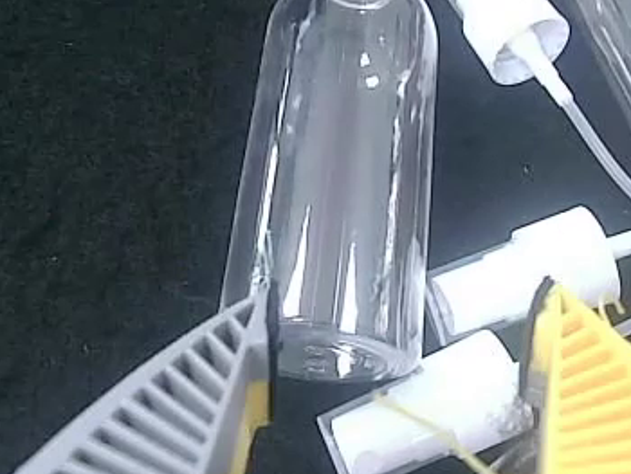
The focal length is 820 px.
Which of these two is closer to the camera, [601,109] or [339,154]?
[339,154]

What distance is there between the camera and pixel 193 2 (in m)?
0.241

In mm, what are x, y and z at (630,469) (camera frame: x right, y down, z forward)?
(36, 26, 93)

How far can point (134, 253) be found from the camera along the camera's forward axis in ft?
0.678

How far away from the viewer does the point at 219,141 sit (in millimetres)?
220

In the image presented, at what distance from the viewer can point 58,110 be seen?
0.225 meters

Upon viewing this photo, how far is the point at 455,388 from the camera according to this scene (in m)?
0.176

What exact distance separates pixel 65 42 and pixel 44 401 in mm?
102

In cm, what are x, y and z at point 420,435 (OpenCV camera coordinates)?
(2.2, 4.2, 17.5)

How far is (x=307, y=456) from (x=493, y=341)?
0.049 m

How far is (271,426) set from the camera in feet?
0.624

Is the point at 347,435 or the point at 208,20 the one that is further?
the point at 208,20

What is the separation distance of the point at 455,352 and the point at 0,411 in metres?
0.103

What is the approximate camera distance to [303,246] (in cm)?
17.2

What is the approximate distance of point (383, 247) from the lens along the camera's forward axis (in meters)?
0.173

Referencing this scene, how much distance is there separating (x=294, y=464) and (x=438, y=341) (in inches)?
1.68

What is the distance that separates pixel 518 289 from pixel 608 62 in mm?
73

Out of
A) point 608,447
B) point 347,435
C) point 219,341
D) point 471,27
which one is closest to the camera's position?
point 608,447

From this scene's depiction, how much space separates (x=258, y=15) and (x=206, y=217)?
67 millimetres

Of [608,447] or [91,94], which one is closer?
[608,447]

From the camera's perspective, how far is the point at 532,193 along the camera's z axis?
213 mm

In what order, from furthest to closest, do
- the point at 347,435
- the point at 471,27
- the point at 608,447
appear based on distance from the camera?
the point at 471,27 → the point at 347,435 → the point at 608,447

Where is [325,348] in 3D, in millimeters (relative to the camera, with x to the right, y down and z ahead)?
(2, 23, 168)
